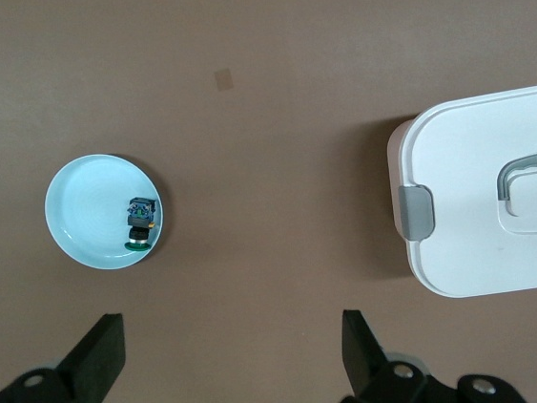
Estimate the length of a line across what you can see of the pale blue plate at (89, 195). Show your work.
True size ≈ 18.3 cm
Edge pixels: (103, 155), (103, 268)
Size in the image = 268 - 155 = 113 px
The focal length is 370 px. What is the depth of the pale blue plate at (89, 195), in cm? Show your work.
Depth = focal length · true size / size in the image = 370 · 18.3 / 113 = 59.9 cm
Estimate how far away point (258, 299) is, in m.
0.609
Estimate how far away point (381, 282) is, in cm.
60.0
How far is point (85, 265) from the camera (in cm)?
60.6
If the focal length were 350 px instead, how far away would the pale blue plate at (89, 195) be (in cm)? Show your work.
Depth = focal length · true size / size in the image = 350 · 18.3 / 113 = 56.7 cm
